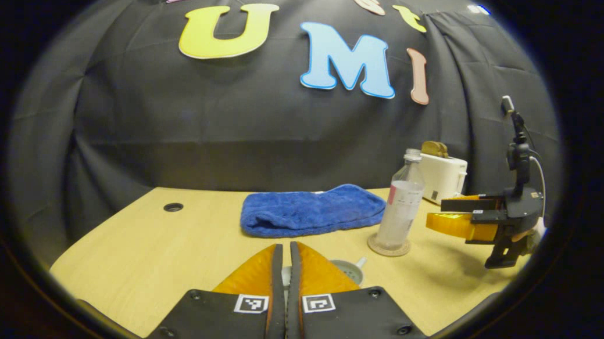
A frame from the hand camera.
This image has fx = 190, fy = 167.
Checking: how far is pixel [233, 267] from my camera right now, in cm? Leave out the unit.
25.2
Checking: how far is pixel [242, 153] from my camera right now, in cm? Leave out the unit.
55.3
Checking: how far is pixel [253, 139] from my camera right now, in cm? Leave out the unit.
55.0
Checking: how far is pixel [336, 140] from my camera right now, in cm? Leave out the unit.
62.1
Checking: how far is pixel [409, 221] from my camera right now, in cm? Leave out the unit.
28.7
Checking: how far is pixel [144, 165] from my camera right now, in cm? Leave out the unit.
46.3
